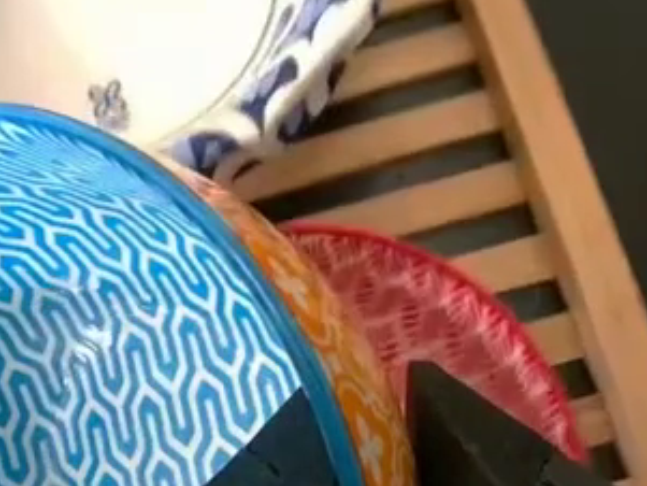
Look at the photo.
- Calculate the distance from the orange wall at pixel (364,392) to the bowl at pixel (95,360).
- About 6.9 cm.
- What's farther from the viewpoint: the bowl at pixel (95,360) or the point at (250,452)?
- The bowl at pixel (95,360).
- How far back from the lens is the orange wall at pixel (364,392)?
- About 8.0 cm.
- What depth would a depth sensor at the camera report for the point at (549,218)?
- About 22.2 cm.
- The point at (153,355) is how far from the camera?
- About 12.5 cm.
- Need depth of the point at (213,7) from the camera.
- About 22.6 cm.
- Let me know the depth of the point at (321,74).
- About 17.6 cm.
